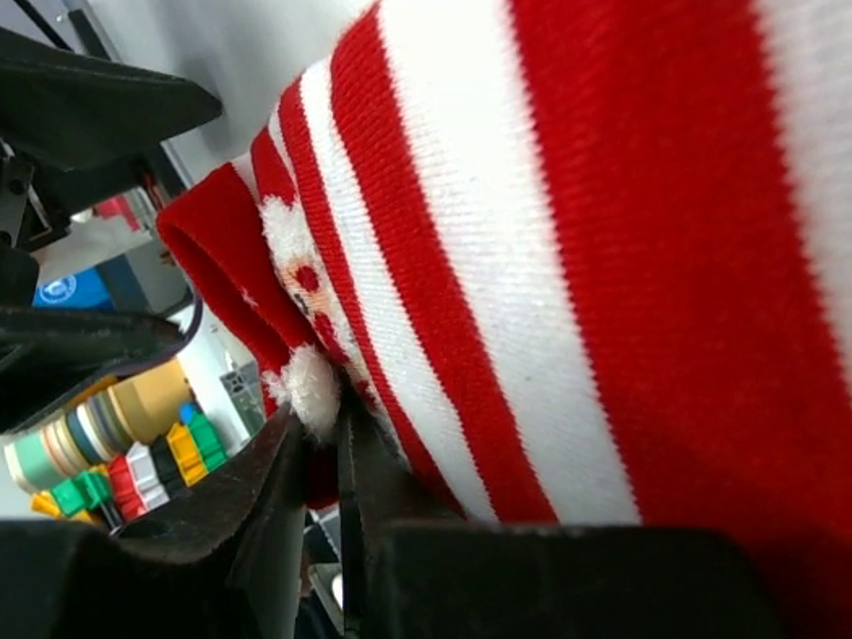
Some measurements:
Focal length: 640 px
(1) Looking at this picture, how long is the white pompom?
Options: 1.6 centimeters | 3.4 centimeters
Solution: 1.6 centimeters
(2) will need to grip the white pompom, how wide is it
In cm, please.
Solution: 1.1 centimeters
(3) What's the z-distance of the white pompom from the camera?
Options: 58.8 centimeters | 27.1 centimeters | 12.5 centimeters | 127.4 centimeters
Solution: 12.5 centimeters
